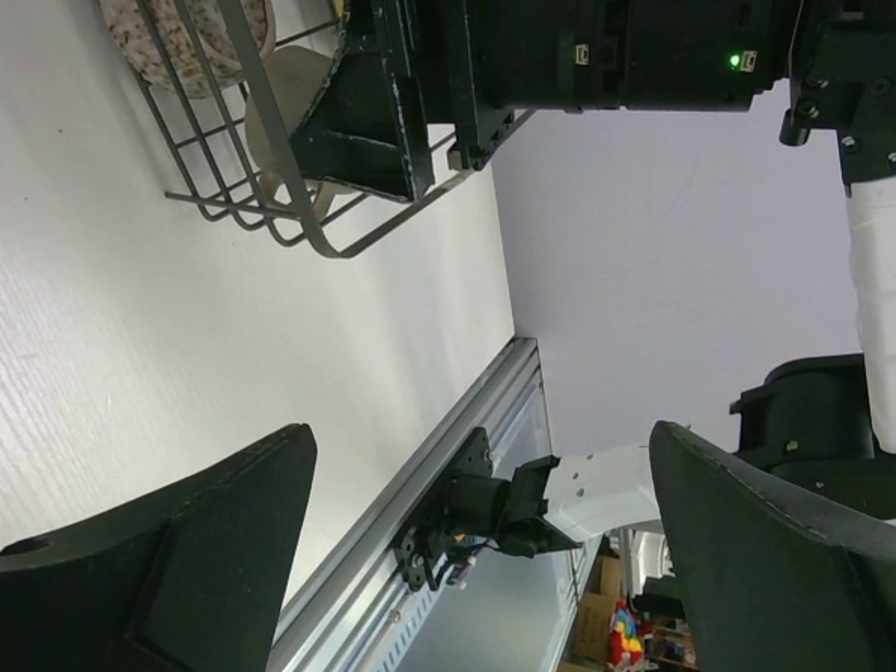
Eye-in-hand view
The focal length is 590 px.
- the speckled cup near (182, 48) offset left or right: left: 135mm
